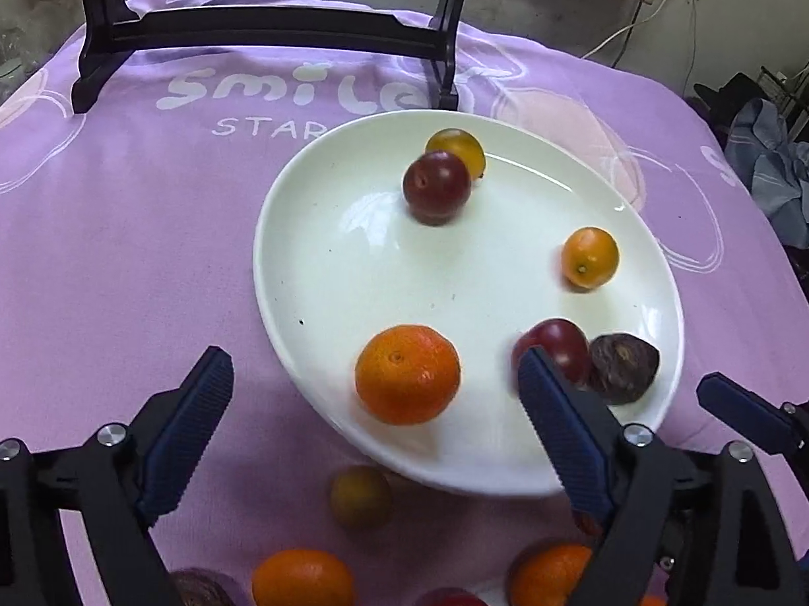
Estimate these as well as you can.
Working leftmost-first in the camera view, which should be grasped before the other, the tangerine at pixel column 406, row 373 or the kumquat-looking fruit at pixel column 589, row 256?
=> the tangerine
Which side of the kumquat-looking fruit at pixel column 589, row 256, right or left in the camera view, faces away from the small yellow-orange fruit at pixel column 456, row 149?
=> right
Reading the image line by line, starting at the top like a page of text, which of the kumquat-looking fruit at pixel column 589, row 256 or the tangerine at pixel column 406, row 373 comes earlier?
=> the kumquat-looking fruit
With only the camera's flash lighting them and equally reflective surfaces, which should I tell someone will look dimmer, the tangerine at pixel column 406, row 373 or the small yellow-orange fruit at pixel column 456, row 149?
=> the small yellow-orange fruit
